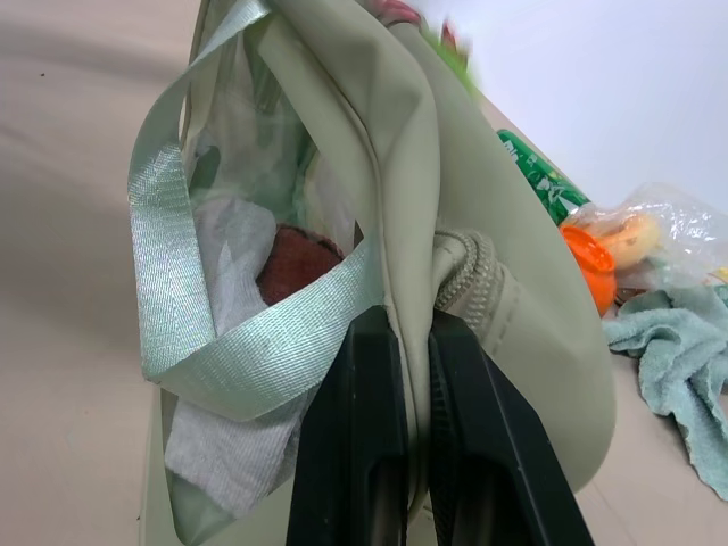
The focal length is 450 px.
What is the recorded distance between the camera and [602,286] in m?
0.380

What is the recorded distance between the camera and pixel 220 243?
172 mm

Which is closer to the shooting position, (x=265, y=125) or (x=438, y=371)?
(x=438, y=371)

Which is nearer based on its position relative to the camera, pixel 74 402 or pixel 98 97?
pixel 74 402

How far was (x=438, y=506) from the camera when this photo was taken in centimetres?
6.8

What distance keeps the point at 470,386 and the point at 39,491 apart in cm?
16.2

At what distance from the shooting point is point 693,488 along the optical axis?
311 millimetres

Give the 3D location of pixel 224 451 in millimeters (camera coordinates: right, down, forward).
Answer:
(-37, 50, 125)

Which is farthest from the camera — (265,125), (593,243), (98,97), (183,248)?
(593,243)

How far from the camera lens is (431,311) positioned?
0.086 meters

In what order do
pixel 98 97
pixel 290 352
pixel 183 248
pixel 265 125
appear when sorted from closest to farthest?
1. pixel 290 352
2. pixel 183 248
3. pixel 265 125
4. pixel 98 97

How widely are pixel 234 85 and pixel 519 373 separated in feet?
0.484

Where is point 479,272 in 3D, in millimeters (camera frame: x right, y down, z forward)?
(26, 0, 95)

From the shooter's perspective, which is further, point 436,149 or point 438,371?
point 436,149

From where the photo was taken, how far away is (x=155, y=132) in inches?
6.11

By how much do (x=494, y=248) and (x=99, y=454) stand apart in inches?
6.33

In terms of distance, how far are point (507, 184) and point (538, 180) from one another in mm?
427

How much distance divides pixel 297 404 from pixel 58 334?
13.9 cm

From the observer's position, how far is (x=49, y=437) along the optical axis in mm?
164

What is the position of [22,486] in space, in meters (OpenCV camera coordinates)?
(-0.114, 0.073, 0.150)

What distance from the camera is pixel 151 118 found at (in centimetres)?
15.5

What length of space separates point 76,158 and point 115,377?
0.512ft

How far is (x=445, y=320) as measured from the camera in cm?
8.5
